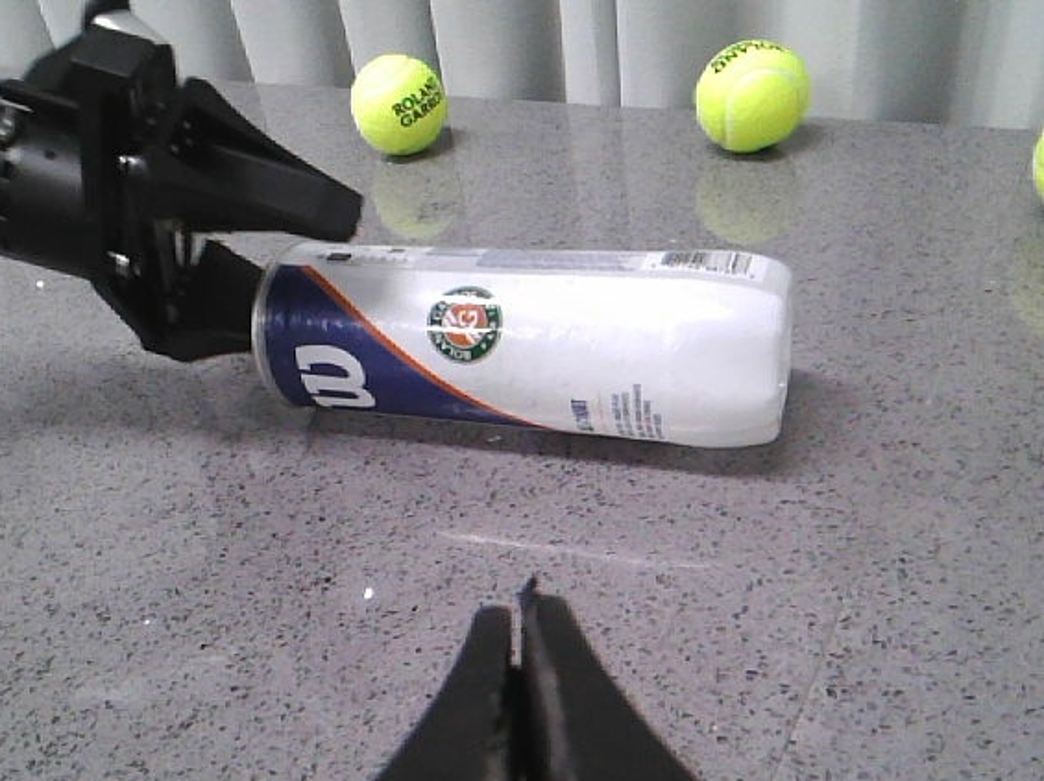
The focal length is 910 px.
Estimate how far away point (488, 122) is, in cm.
68.8
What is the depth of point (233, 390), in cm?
43.6
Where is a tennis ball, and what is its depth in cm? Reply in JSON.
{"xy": [752, 87], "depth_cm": 55.2}
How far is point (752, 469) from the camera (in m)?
0.350
